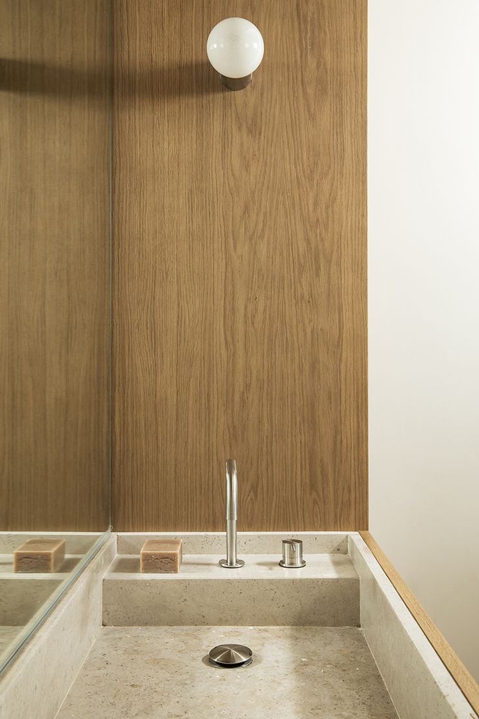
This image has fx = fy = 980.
If I set the faucet @ x=231, y=517 beside the chrome drain cover @ x=230, y=656, which one is bigger? Answer in a sentence.
The faucet is bigger.
The white glass globe @ x=235, y=47 width in feet? Answer in a sentence.
It's about 0.4 feet across.
The chrome drain cover @ x=230, y=656 is how far from the camera in feet? Answer in a sentence.
It's 5.4 feet away.
